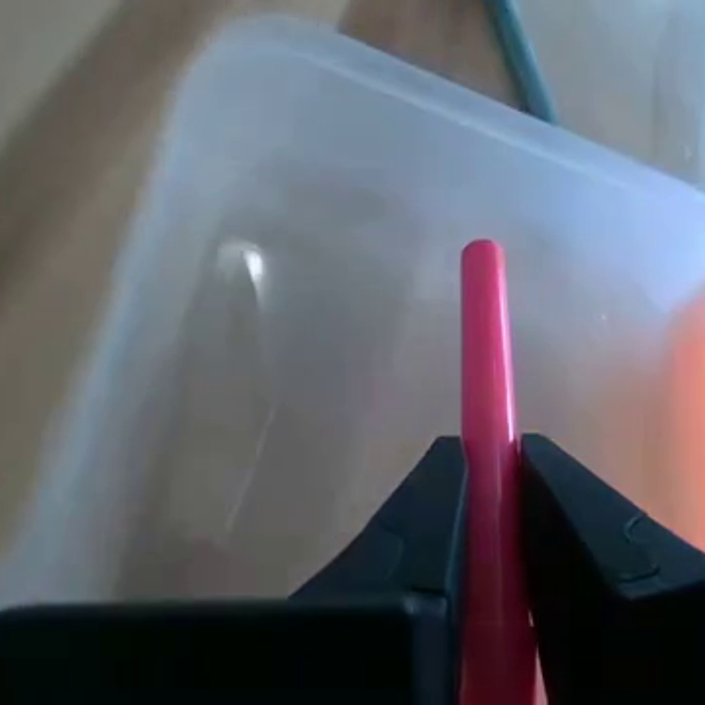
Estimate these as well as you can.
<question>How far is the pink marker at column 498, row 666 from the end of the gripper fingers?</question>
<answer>Around 3.7 cm, I'd say.</answer>
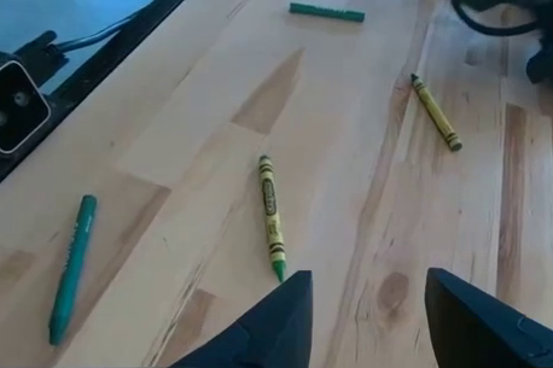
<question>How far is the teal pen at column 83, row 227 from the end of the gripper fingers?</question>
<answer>Around 18.8 cm, I'd say.</answer>
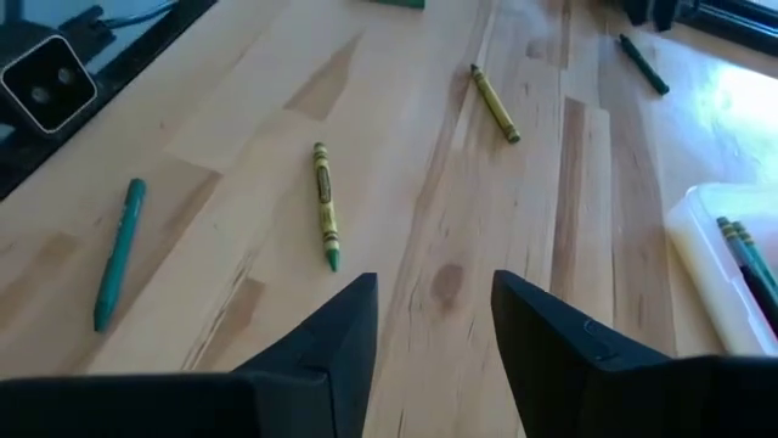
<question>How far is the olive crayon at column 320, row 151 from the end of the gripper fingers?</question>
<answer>Around 17.6 cm, I'd say.</answer>
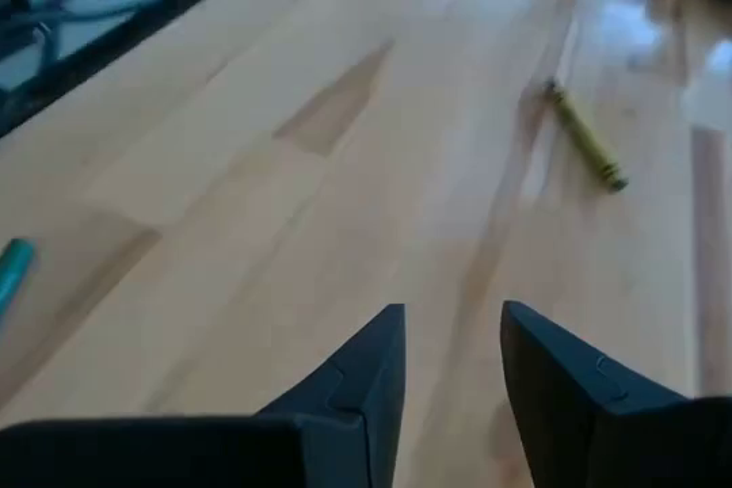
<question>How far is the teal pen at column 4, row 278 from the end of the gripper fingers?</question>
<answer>Around 15.7 cm, I'd say.</answer>
